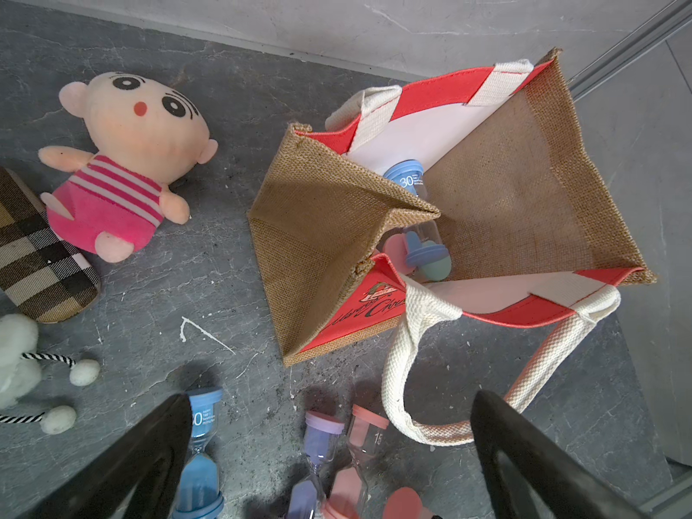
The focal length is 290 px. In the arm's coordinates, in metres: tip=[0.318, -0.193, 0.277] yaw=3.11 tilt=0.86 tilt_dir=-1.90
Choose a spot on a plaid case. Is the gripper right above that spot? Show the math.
Plaid case: pixel (15, 242)
Where the gripper would land: (256, 376)
Offset right in the image ≈ -0.227 m
Offset up in the image ≈ 0.109 m
Image right, in the arm's axes = (cos(yaw), sin(yaw)) = (cos(3.11), sin(3.11)) = (-1.000, 0.032)
Image up, in the arm's axes = (-sin(yaw), cos(yaw)) = (-0.032, -1.000)
Move = offset right × image right + offset up × image up = -0.227 × (-1.000, 0.032) + 0.109 × (-0.032, -1.000) = (0.224, -0.116) m
New position = tip + move = (0.318, -0.193) + (0.224, -0.116) = (0.542, -0.309) m
Length of the move = √(0.224² + (-0.116)²) = 0.252 m
Lined up (within 0.02 m)? 0.252 ≥ 0.02, so no
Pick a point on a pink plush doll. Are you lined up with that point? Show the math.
Pink plush doll: pixel (129, 167)
Where the gripper would land: (256, 376)
Offset right in the image ≈ -0.143 m
Offset up in the image ≈ 0.180 m
Image right, in the arm's axes = (cos(yaw), sin(yaw)) = (cos(3.11), sin(3.11)) = (-1.000, 0.032)
Image up, in the arm's axes = (-sin(yaw), cos(yaw)) = (-0.032, -1.000)
Move = offset right × image right + offset up × image up = -0.143 × (-1.000, 0.032) + 0.180 × (-0.032, -1.000) = (0.137, -0.185) m
New position = tip + move = (0.318, -0.193) + (0.137, -0.185) = (0.455, -0.378) m
Length of the move = √(0.137² + (-0.185)²) = 0.230 m
Lined up (within 0.02 m)? 0.230 ≥ 0.02, so no
